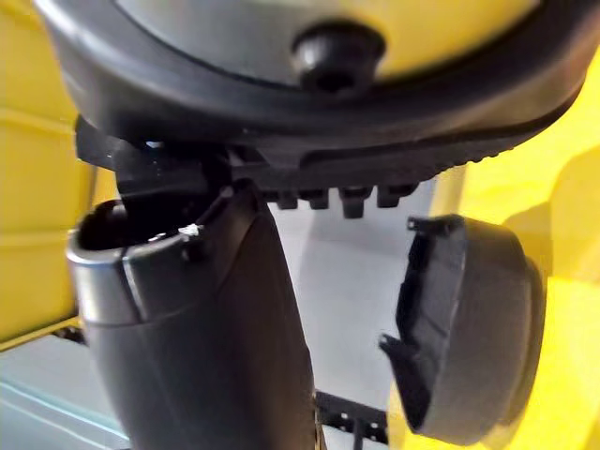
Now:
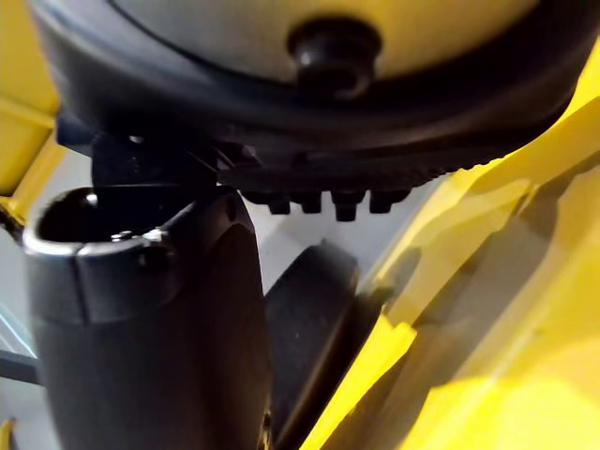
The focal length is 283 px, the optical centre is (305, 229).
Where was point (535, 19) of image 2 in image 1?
on the gripper
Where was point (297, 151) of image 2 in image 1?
on the gripper
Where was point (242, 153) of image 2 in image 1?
on the gripper
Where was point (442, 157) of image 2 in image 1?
on the gripper
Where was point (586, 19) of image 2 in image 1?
on the gripper
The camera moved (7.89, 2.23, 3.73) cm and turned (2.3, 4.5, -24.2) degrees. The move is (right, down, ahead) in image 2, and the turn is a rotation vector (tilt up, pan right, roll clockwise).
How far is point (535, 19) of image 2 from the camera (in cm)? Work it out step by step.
Same point in image 1: it moves with the camera, so can't triangulate
Estimated depth ≈ 4.7 cm
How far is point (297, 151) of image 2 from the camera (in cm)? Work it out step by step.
Same point in image 1: it moves with the camera, so can't triangulate
Estimated depth ≈ 6.5 cm
